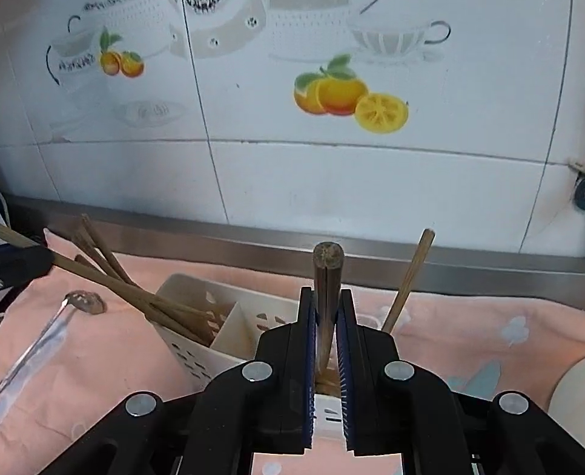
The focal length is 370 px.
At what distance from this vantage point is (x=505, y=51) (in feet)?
0.746

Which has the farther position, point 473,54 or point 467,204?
point 467,204

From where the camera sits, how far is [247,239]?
1.379 feet

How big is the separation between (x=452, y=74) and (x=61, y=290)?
61.1 cm

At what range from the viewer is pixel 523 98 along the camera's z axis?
0.246 m

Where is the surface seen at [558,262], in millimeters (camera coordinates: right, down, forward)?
(279, 32, 321)

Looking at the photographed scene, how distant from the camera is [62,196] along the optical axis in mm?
531

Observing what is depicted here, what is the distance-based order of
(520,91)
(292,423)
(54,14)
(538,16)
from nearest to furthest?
(292,423)
(538,16)
(520,91)
(54,14)

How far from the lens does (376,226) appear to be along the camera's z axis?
377 mm

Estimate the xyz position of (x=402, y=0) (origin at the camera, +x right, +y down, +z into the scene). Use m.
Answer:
(0.081, -0.178, 0.230)

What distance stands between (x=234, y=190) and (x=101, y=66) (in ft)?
0.699

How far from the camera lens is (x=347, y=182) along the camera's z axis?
13.91 inches

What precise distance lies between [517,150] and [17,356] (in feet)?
2.205

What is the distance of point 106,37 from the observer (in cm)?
32.0

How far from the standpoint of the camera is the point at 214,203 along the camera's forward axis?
0.426 m

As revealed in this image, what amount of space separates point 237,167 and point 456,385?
33.5 centimetres

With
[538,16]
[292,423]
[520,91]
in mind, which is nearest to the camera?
[292,423]

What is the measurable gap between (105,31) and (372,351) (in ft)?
1.314

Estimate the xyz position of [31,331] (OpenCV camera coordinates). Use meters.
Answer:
(-0.394, 0.149, 0.448)

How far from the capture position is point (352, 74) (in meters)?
0.283

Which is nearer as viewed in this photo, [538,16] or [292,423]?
[292,423]

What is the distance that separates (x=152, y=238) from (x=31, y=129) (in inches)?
10.76

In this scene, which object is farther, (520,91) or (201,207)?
(201,207)
